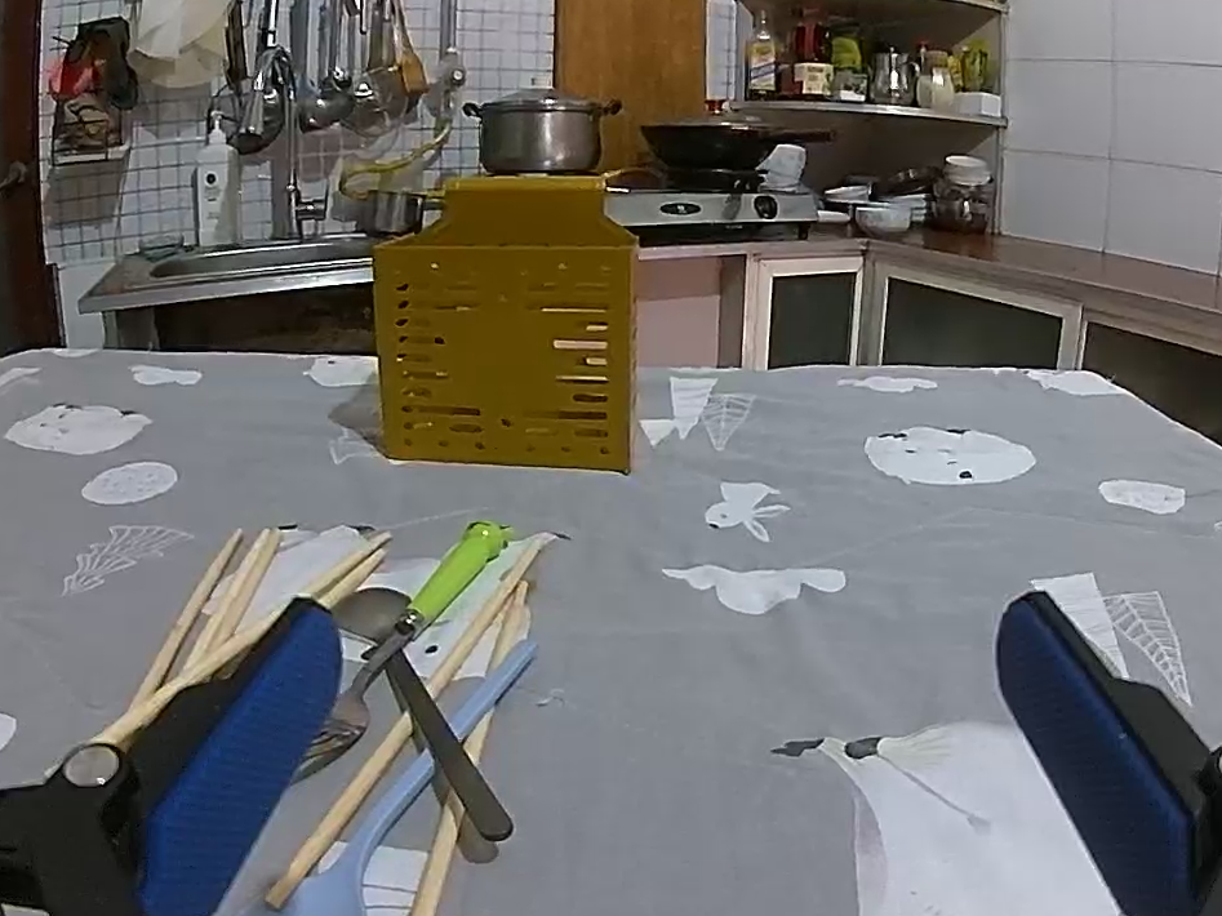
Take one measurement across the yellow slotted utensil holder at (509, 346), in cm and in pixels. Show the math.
Physical size ≈ 15.4 cm
Opposite edges: (375, 322), (636, 325)
Size in pixels = √((636 - 375)² + (325 - 322)²) = 261 px
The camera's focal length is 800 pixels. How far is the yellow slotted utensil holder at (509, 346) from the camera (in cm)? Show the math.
Distance from the camera = focal length × physical size / size in pixels = 800 × 15.4 / 261 = 47.2 cm
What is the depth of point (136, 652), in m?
0.250
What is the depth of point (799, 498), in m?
0.425
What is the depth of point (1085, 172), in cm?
177.4
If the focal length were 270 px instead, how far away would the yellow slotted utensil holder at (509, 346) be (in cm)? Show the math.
Distance from the camera = focal length × physical size / size in pixels = 270 × 15.4 / 261 = 15.9 cm
